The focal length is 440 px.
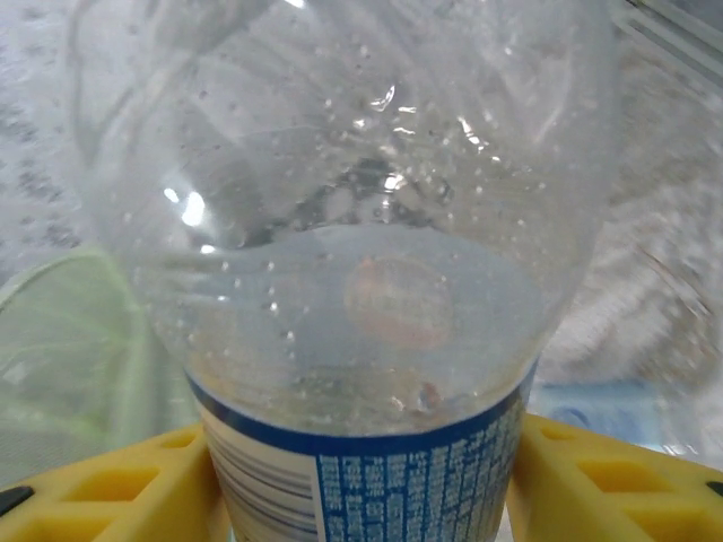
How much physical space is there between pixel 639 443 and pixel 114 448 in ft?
1.477

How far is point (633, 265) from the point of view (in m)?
0.385

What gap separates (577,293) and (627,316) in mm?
44

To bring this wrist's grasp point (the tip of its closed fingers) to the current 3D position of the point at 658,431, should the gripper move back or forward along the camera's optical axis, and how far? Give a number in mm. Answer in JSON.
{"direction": "forward", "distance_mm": 237}

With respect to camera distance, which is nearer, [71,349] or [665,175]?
[71,349]

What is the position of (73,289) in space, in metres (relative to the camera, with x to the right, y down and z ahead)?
(-0.215, 0.014, 0.326)

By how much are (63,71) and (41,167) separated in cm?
12.9

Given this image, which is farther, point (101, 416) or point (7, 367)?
point (101, 416)

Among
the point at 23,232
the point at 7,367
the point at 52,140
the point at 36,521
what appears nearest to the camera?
the point at 36,521

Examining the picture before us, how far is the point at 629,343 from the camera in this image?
36.3 cm

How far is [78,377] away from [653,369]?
481 mm

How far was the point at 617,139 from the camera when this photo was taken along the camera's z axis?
1.436ft

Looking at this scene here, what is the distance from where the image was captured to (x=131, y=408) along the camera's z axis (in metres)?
0.423

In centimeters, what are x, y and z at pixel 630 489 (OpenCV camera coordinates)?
(4.3, 3.5, 7.0)

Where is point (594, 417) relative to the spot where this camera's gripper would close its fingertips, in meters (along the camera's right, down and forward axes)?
(0.186, 0.082, 0.260)

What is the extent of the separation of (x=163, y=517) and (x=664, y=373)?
390mm

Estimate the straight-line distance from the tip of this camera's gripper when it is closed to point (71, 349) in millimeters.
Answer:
368

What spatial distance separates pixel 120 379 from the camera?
1.347 ft

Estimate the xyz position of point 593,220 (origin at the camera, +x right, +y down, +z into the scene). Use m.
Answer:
(0.217, -0.048, 0.414)

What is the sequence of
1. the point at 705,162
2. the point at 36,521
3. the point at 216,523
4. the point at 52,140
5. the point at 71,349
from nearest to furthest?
the point at 36,521, the point at 216,523, the point at 71,349, the point at 705,162, the point at 52,140

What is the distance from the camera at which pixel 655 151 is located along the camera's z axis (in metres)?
0.415

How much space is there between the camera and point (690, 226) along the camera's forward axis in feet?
1.230

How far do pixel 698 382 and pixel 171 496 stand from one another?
39.2 centimetres

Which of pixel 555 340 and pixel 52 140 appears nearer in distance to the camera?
pixel 555 340

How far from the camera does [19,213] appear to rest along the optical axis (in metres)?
0.547

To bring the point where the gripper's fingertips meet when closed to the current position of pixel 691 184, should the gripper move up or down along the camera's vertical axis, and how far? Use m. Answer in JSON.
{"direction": "up", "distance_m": 0.113}

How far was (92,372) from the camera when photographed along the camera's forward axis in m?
0.389
